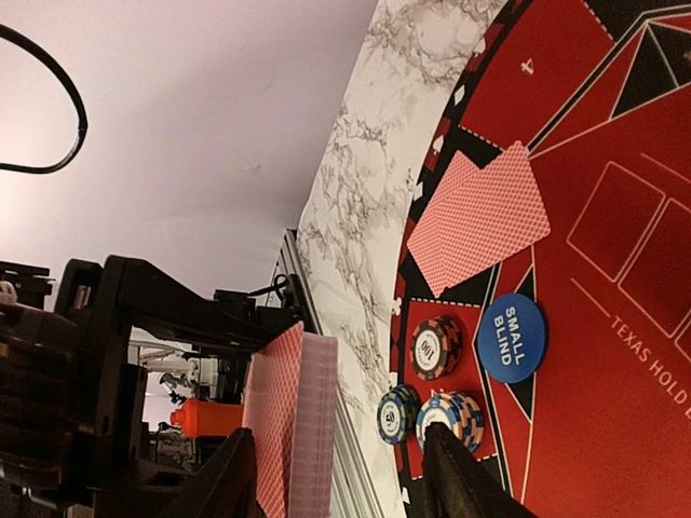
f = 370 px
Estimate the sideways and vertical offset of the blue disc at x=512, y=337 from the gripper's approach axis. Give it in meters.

right 0.093 meters and down 0.030 meters

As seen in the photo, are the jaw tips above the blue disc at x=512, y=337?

no

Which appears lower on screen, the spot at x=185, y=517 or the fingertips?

the spot at x=185, y=517

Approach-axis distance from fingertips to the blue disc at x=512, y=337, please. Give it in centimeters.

about 8.1 centimeters

